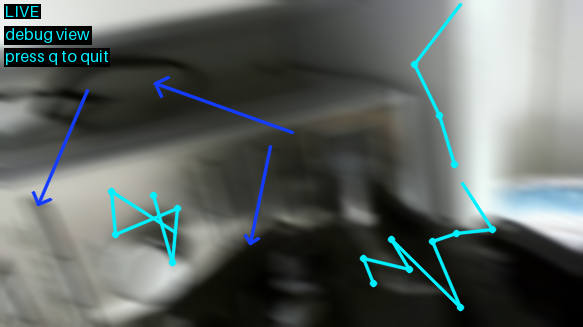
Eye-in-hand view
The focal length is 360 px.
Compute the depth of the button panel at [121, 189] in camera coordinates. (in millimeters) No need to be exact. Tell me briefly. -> Close to 133 mm.
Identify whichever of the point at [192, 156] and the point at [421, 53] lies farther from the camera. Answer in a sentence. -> The point at [421, 53] is more distant.
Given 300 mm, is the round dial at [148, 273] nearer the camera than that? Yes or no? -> Yes
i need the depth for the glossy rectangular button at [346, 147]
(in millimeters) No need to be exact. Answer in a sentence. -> Its depth is about 151 mm.
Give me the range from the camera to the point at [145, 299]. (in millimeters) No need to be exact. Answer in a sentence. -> That's 134 mm.
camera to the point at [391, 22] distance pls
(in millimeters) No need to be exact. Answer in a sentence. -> It's roughly 186 mm from the lens.
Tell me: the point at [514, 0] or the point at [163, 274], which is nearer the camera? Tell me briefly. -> Going with the point at [163, 274].
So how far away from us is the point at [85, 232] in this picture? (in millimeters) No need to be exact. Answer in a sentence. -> It's roughly 134 mm from the lens.
